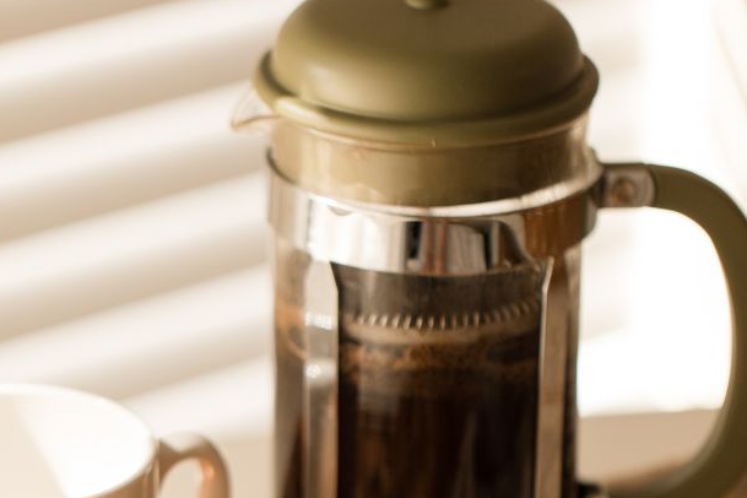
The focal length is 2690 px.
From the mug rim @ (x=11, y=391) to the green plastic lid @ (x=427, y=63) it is 6.6in.
